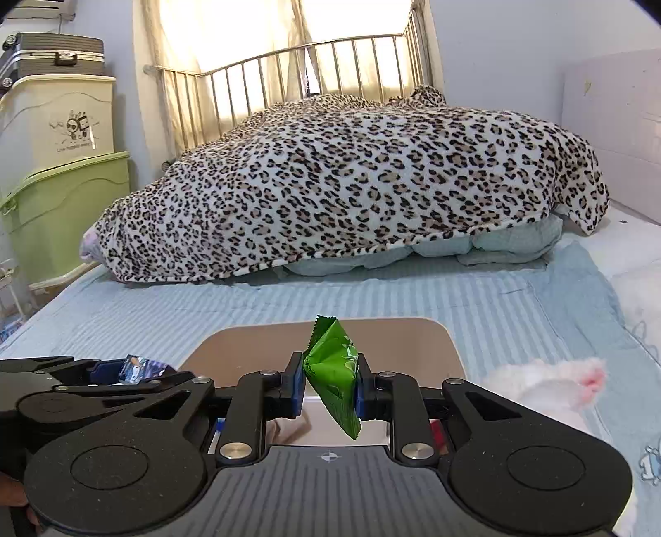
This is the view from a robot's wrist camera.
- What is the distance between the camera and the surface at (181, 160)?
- Around 0.824 m.
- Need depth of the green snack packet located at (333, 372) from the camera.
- Its depth is about 0.114 m.
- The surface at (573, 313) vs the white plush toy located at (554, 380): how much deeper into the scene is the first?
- It's 0.237 m deeper.
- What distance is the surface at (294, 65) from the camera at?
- 1.540 m.
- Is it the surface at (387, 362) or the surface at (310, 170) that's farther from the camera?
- My answer is the surface at (310, 170).
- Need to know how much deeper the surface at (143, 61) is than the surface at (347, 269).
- The surface at (143, 61) is farther by 0.374 m.
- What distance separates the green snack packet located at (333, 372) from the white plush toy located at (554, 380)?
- Approximately 0.202 m.
